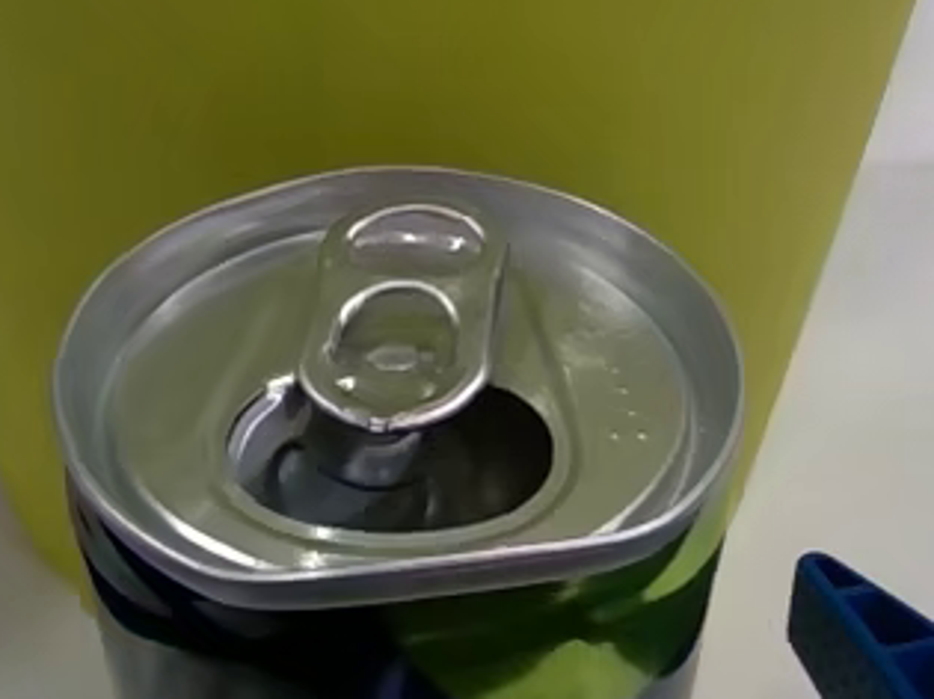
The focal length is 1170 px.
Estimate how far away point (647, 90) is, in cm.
12.5
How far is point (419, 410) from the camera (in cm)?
8.4
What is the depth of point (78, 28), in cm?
11.9
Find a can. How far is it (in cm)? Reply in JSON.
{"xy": [401, 582], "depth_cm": 7.2}
